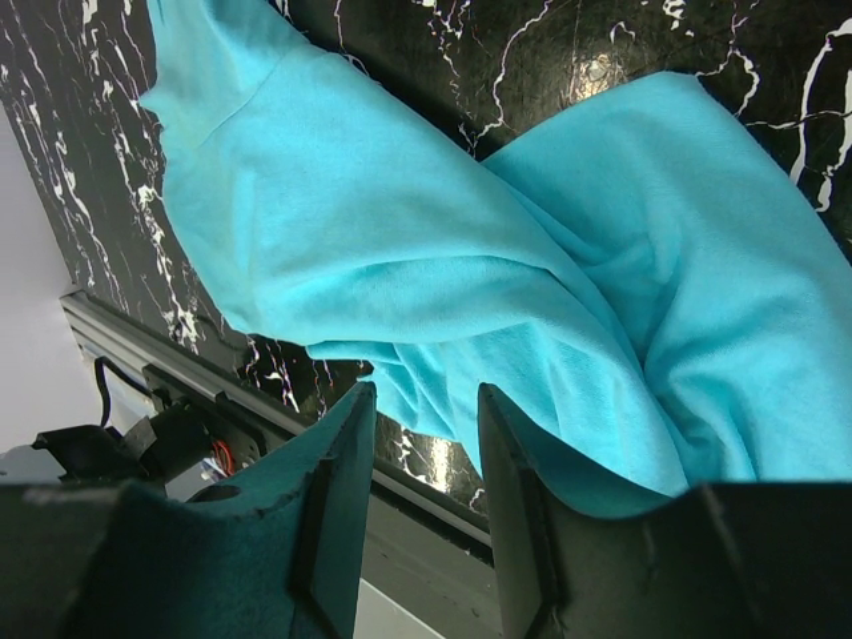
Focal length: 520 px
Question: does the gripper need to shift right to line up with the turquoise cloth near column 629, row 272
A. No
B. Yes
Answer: B

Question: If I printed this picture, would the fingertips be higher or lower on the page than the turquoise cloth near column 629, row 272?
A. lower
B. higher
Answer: A

